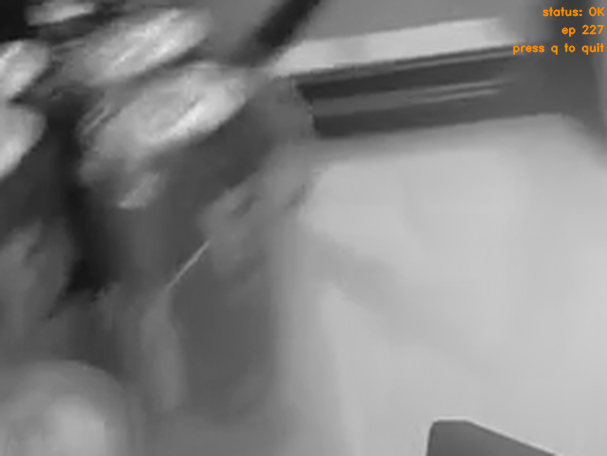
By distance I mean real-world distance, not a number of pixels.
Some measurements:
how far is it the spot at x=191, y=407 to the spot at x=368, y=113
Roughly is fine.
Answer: 293 mm
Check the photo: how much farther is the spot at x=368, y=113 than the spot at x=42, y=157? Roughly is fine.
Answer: 285 mm
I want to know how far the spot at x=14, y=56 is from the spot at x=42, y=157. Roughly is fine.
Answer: 94 mm
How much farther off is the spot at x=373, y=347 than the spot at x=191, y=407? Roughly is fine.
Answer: 57 mm
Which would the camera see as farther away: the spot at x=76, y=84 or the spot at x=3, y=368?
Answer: the spot at x=76, y=84
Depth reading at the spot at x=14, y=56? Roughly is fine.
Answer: 354 mm
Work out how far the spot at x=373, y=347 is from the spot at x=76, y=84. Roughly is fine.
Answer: 170 mm
